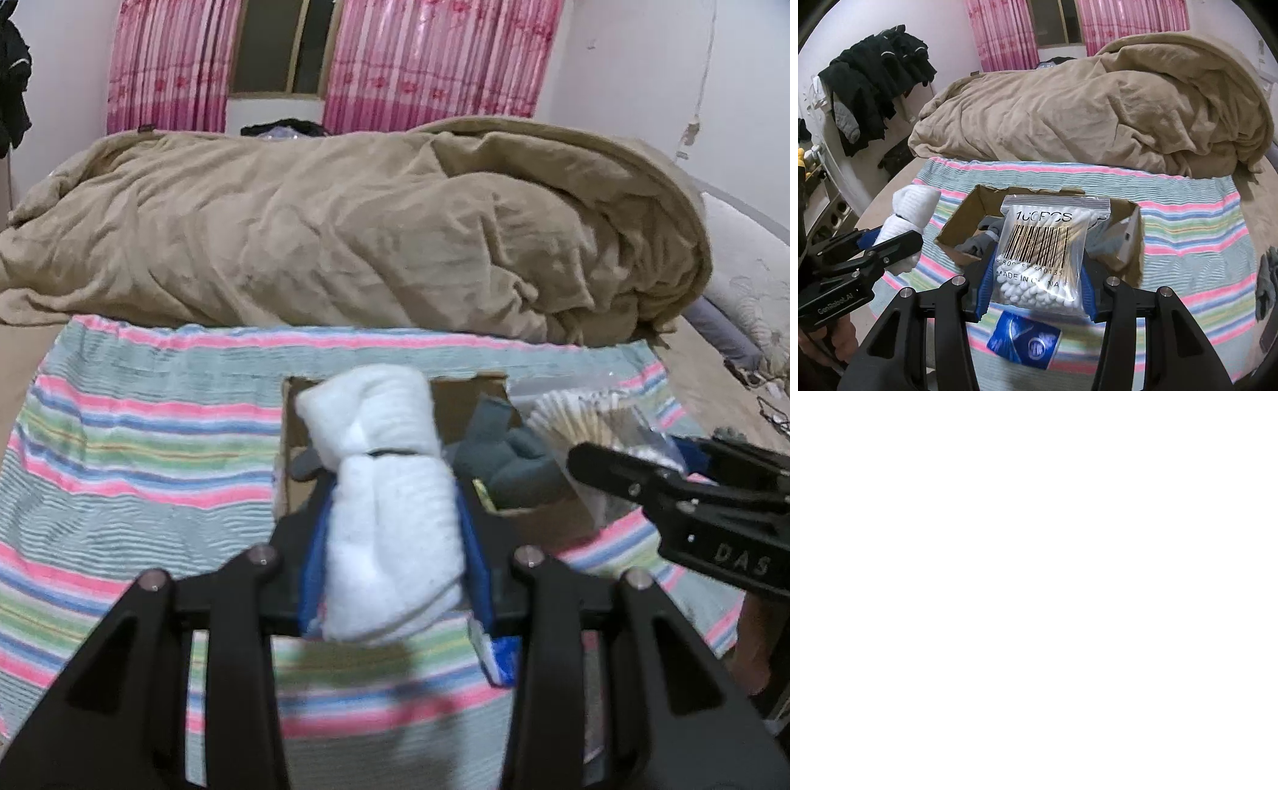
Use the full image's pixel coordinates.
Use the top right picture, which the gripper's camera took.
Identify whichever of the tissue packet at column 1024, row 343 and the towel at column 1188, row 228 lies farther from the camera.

Probably the towel.

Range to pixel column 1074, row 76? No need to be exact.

18in, roughly.

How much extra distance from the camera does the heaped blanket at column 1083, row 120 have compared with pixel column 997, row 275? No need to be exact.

9in more distance.

